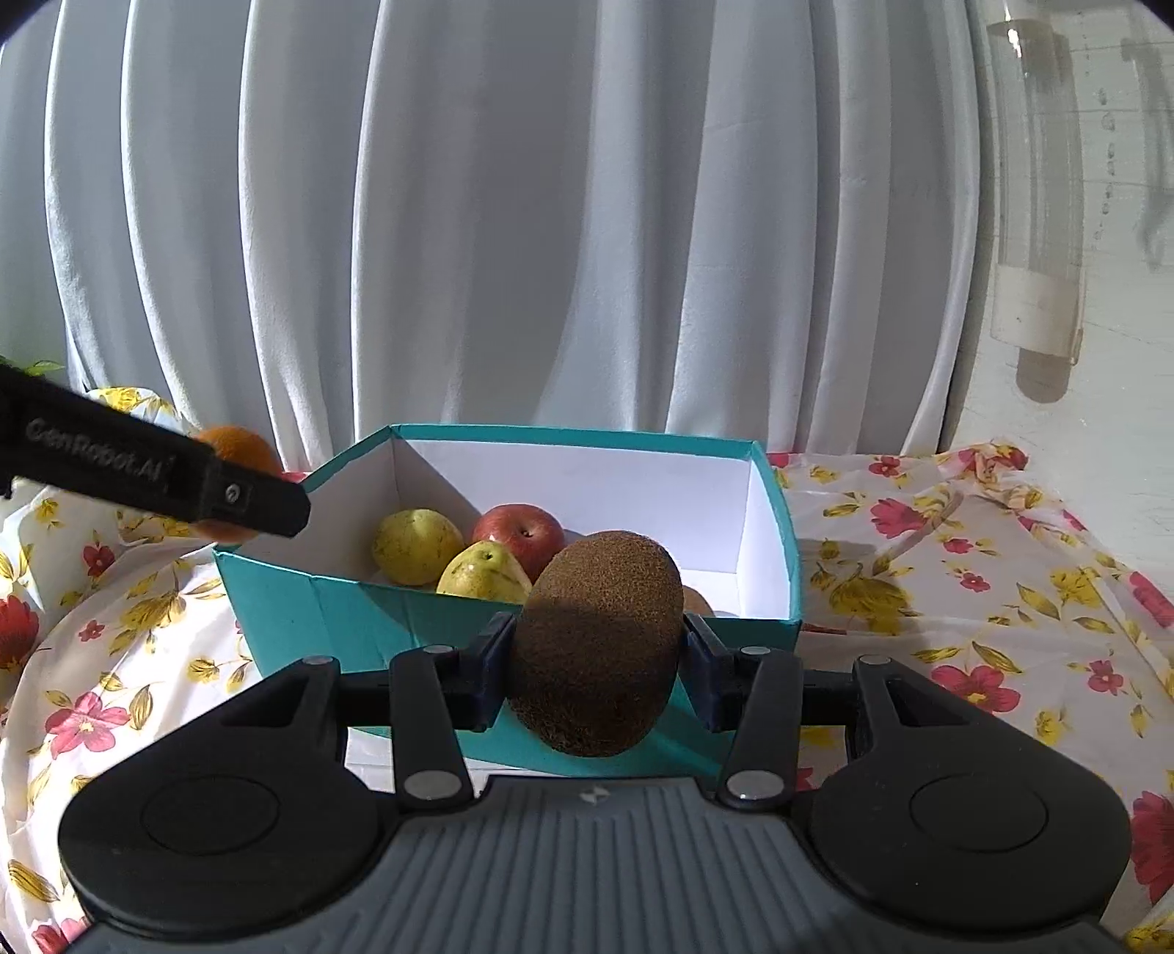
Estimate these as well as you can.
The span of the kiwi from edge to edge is 3.8 cm.
